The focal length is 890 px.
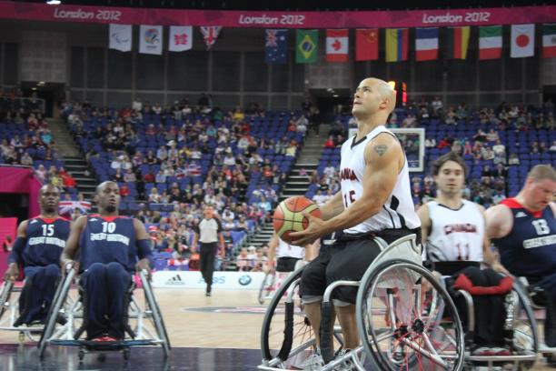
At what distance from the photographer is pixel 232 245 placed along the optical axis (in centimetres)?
2198

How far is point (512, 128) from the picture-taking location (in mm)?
27656

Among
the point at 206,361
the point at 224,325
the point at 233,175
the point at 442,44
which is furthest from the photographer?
the point at 442,44

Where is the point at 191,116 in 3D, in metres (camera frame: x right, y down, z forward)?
(-2.99, -2.36, 30.56)

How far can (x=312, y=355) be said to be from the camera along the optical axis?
5.16m

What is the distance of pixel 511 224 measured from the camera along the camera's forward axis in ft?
21.3

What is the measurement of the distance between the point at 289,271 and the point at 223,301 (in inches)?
71.9

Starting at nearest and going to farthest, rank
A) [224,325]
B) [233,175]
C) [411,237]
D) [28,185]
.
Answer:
[411,237]
[224,325]
[28,185]
[233,175]

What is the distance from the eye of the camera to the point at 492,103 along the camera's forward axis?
32.5m

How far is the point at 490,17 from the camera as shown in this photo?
28281mm

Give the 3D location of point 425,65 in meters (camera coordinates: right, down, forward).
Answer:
(5.44, -4.43, 32.66)

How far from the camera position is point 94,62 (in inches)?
1324

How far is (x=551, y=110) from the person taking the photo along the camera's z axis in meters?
28.8

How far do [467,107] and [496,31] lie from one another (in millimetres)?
3657

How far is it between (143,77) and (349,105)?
806cm

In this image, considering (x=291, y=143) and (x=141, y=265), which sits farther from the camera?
(x=291, y=143)

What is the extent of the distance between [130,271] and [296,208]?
2792 mm

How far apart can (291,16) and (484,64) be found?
7716 mm

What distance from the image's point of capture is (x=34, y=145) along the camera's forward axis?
88.4ft

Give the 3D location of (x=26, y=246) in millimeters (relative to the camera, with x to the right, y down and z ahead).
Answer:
(-2409, 588, 8500)

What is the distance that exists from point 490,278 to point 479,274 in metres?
0.08

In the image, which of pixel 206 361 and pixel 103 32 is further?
pixel 103 32

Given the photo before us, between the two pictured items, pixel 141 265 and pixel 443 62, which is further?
pixel 443 62
